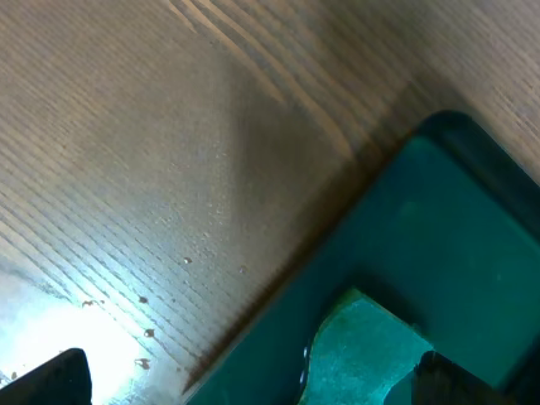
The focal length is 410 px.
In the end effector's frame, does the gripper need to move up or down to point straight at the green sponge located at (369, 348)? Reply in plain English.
Move the gripper down.
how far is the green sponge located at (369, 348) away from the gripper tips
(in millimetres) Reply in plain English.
179 mm.
